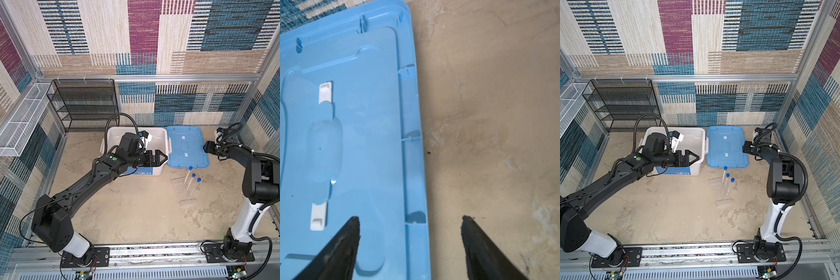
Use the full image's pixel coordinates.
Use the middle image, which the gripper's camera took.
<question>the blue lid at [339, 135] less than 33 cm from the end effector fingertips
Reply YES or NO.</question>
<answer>YES</answer>
